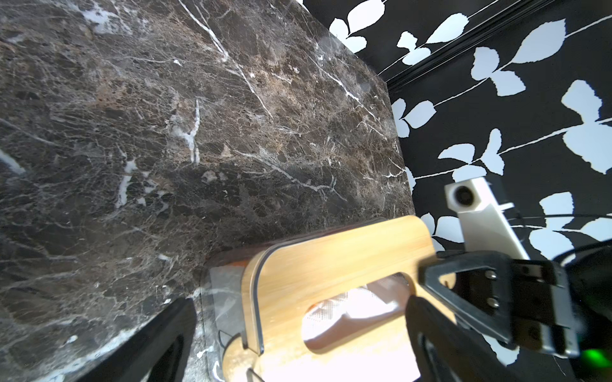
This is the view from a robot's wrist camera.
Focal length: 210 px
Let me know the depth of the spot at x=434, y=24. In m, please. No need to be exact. I'd estimate 0.58 m.
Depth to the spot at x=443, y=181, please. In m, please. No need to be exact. Its depth is about 0.67 m.
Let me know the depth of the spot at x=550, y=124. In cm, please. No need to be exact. The depth is 52 cm.
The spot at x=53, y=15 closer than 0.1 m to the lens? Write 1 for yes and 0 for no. 0
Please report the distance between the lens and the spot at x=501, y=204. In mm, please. About 217 mm from the camera.
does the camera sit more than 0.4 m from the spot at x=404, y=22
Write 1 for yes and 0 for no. 1
